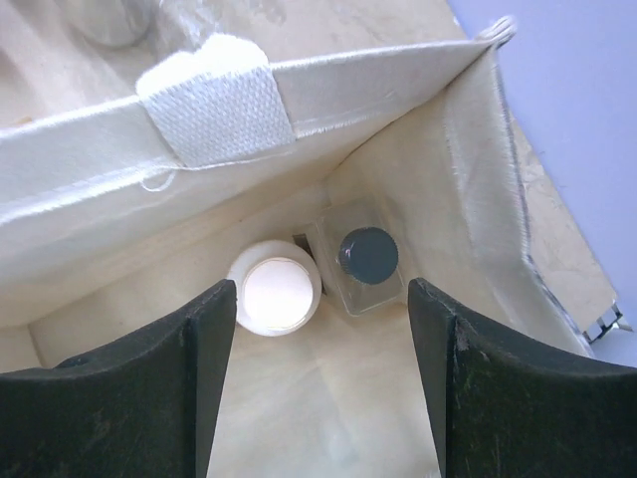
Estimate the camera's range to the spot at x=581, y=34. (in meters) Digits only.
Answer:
0.36
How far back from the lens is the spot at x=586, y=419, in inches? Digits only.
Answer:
2
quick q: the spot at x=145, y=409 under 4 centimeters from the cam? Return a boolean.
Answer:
false
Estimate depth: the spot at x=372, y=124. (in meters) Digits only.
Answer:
0.15
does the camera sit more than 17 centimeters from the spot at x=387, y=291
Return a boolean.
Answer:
true
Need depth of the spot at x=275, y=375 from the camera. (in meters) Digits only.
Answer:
0.28
